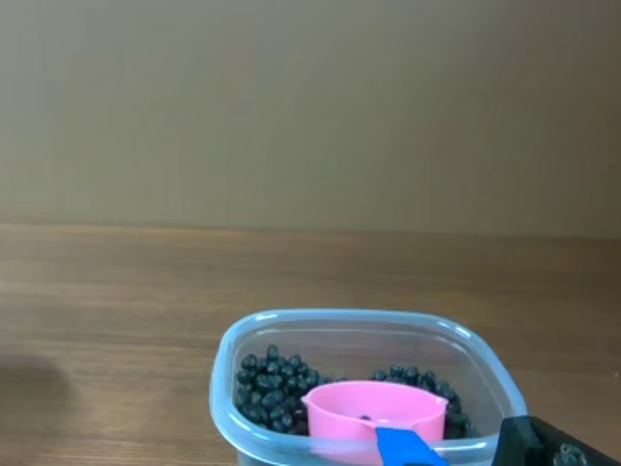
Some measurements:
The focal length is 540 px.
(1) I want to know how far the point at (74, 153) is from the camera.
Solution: Somewhere near 57.8 centimetres.
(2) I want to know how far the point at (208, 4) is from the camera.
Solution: Somewhere near 52.9 centimetres.
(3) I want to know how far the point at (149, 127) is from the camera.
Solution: Somewhere near 57.4 centimetres.
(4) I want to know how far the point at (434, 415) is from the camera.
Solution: Somewhere near 27.8 centimetres.
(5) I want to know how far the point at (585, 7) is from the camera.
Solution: Somewhere near 56.7 centimetres.
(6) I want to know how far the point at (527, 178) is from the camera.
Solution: Somewhere near 64.1 centimetres.
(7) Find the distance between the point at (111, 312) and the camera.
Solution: Maybe 44.9 centimetres.
